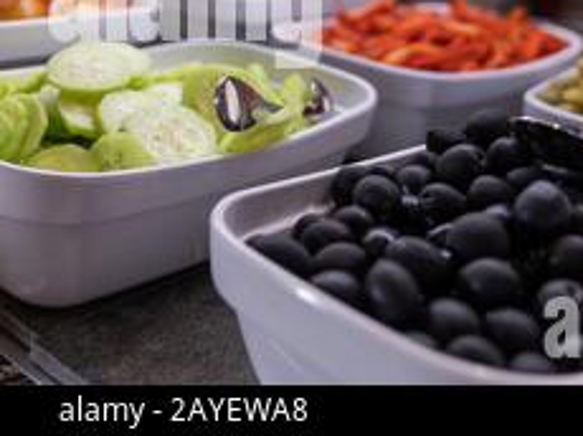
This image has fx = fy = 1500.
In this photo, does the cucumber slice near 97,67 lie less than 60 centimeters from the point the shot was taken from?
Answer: No.
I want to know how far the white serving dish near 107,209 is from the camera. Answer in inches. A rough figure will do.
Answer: Approx. 26 inches.
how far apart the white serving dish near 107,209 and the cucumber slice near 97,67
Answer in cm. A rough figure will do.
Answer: Approx. 9 centimeters.
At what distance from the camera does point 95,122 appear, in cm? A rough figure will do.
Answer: Approx. 70 centimeters.
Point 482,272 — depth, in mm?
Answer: Approx. 565 millimeters.
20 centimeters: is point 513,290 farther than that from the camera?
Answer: Yes.
